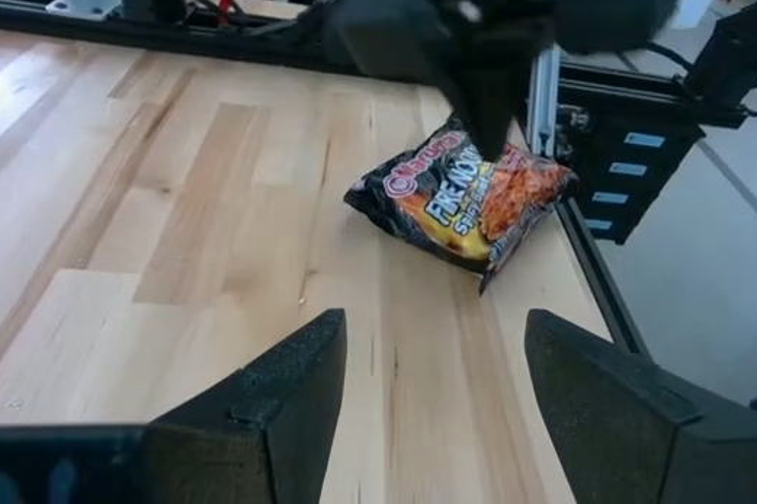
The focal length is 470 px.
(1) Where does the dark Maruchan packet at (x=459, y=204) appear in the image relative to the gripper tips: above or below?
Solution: above
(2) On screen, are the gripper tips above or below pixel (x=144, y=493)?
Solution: above
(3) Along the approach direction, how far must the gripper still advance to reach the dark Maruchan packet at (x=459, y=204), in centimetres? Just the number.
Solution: 19.7
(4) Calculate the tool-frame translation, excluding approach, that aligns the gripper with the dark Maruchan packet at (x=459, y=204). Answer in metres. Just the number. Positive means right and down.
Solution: (0.031, 0.022)
